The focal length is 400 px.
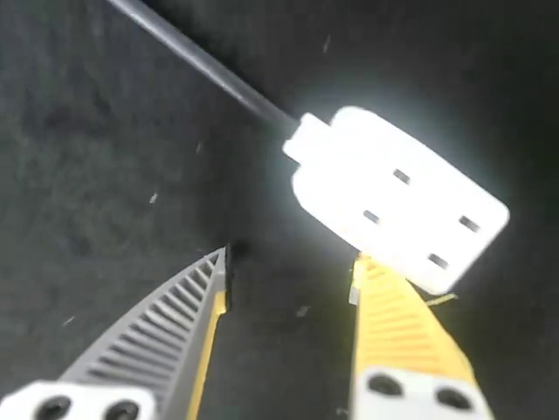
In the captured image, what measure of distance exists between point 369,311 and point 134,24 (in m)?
0.09

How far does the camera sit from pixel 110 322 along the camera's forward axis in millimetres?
138

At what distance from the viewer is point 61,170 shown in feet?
0.39

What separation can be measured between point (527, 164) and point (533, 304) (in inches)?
2.06

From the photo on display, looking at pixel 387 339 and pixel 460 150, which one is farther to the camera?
pixel 460 150

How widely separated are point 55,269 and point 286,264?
7.5 cm

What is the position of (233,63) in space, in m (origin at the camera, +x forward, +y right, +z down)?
(0.107, -0.010, -0.038)

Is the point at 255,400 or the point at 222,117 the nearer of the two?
the point at 222,117

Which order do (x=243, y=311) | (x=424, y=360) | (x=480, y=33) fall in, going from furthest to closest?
(x=243, y=311) → (x=480, y=33) → (x=424, y=360)

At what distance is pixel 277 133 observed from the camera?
0.11 m

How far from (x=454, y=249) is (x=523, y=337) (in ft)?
0.20

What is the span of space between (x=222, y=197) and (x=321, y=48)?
0.05 m

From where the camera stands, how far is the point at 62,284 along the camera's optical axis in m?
0.13

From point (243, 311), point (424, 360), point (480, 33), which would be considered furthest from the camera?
point (243, 311)

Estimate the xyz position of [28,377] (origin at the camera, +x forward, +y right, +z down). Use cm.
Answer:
(14.6, -8.8, 6.4)

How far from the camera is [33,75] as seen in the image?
107mm

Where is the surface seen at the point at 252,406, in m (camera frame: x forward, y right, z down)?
(0.154, -0.006, 0.078)

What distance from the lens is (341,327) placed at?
0.14 metres

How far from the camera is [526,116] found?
0.373ft

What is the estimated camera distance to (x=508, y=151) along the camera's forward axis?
118 millimetres

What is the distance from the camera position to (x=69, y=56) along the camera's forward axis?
0.346 feet

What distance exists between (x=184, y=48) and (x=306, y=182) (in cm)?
4.8
